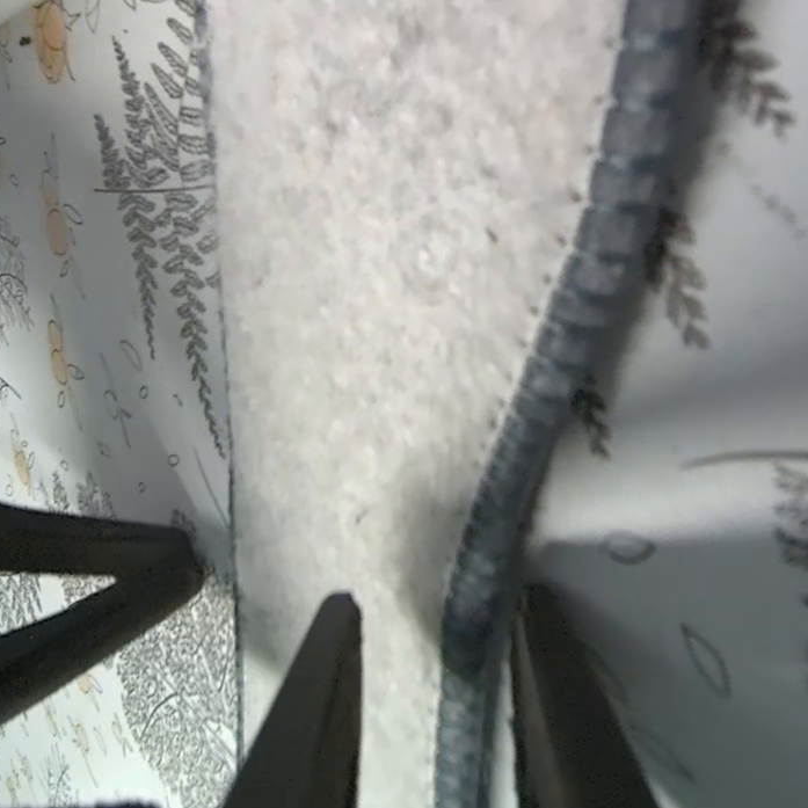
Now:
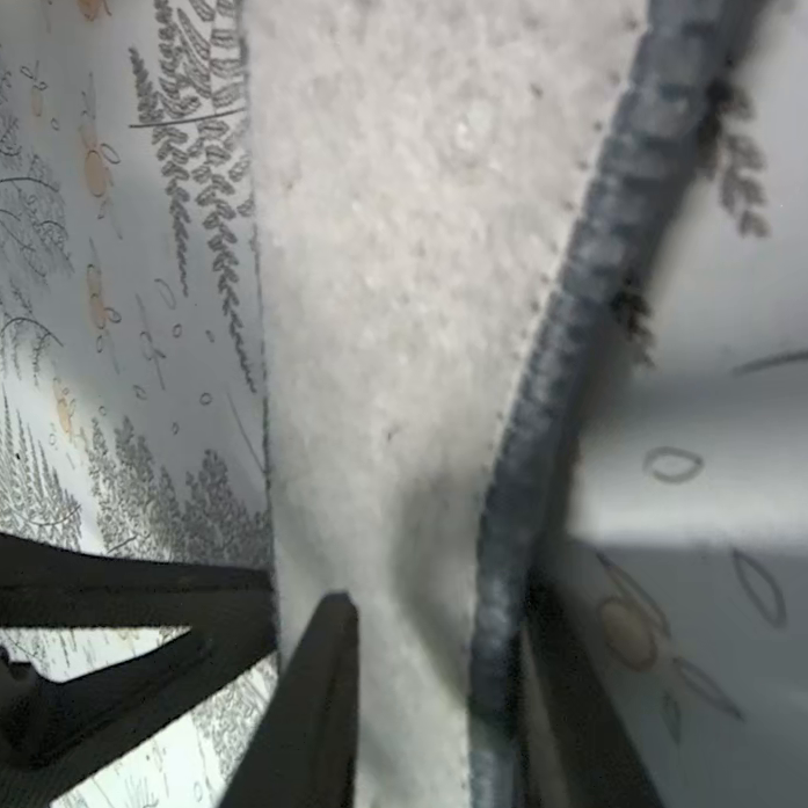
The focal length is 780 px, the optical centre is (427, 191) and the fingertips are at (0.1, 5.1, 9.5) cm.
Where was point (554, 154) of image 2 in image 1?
[508, 295]
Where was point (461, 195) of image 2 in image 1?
[423, 312]
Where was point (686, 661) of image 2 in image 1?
[642, 726]
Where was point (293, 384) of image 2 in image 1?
[262, 460]
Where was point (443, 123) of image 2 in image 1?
[406, 249]
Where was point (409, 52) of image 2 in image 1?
[374, 181]
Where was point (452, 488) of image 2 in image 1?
[418, 570]
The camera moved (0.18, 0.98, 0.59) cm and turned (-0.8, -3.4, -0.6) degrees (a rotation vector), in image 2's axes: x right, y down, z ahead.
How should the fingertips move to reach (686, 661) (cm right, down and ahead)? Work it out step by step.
In image 1: (642, 726)
Lens distortion: small, but non-square pixels can throw off triangulation
Depth by eye ~ 8.0 cm
Right of the camera ~ 2.7 cm
Down from the camera ~ 4.5 cm
From the fingertips = (right, down, depth) - fingertips = (2.7, 4.5, 8.0) - (0.1, 5.1, 9.5) = (2.6, -0.6, -1.5) cm
Would closing now pinch that exact spot? maybe
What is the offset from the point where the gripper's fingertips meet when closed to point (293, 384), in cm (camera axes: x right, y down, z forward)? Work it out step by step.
In image 1: (262, 460)
Lens distortion: small, but non-square pixels can throw off triangulation
Depth by eye ~ 11.8 cm
Right of the camera ~ -2.0 cm
Down from the camera ~ 2.7 cm
From the fingertips = (right, down, depth) - fingertips = (-2.0, 2.7, 11.8) - (0.1, 5.1, 9.5) = (-2.1, -2.4, 2.3) cm
Would closing now pinch that exact spot? no
